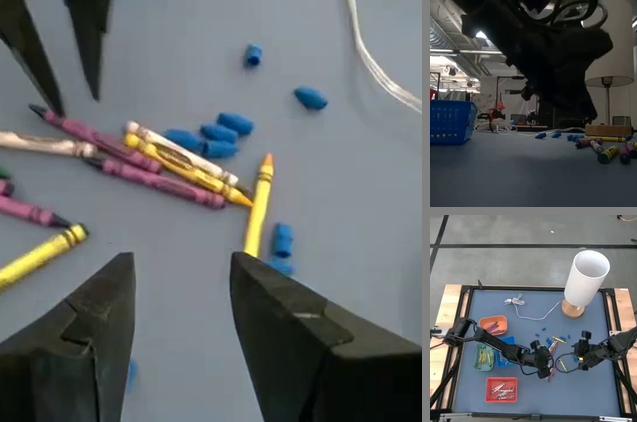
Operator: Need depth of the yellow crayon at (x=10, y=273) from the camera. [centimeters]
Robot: 18.6
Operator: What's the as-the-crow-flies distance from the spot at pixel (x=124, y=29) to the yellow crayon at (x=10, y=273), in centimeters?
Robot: 18.9
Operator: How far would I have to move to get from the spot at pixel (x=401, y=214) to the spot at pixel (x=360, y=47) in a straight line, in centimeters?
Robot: 14.2
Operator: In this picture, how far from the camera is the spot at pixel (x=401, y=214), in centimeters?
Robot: 29.1
